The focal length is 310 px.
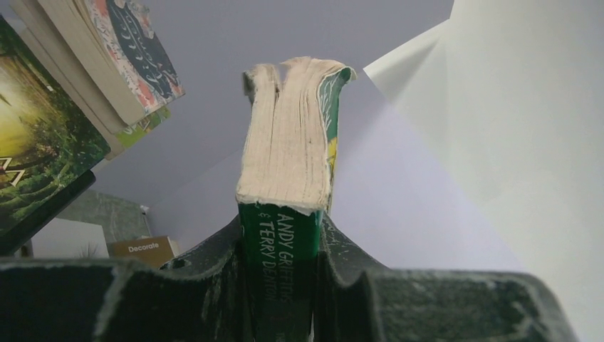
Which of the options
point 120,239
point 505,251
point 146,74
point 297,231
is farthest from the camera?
point 120,239

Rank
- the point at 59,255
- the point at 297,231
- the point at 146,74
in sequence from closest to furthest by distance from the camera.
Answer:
1. the point at 297,231
2. the point at 146,74
3. the point at 59,255

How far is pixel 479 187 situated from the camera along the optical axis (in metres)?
0.887

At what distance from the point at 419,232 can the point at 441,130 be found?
1.132ft

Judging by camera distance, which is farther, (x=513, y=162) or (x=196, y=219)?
(x=196, y=219)

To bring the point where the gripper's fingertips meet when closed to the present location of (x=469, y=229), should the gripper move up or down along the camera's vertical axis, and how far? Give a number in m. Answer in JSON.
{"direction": "down", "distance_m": 0.131}

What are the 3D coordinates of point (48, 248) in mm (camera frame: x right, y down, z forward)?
(-497, 148, 598)

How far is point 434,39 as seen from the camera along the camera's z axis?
104.3cm

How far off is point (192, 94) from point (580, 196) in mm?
1062

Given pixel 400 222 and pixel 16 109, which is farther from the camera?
pixel 400 222

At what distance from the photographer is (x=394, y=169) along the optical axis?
896 millimetres

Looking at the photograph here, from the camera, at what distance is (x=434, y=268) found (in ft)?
2.584

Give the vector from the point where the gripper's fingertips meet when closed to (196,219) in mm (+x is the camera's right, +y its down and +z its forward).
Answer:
(-340, 136, 871)

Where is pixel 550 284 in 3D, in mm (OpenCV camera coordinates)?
(642, 287, 781)

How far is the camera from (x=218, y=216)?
999mm

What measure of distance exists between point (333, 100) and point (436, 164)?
85.7 cm

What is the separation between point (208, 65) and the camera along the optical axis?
72.7cm

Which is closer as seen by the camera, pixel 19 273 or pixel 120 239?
pixel 19 273

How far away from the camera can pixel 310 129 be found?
86 mm

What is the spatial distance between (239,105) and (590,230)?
3.283ft

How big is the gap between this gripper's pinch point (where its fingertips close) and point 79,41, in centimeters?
25.8

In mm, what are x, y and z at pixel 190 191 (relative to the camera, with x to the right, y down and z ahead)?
(-382, 63, 1060)

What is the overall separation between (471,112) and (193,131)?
845 mm

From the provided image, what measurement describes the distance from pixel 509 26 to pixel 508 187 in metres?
0.538

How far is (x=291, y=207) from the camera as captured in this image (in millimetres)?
73

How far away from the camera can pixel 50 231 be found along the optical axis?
62.3 centimetres

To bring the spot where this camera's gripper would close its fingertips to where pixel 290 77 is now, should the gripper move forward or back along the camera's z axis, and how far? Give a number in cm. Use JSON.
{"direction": "back", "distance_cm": 5.2}
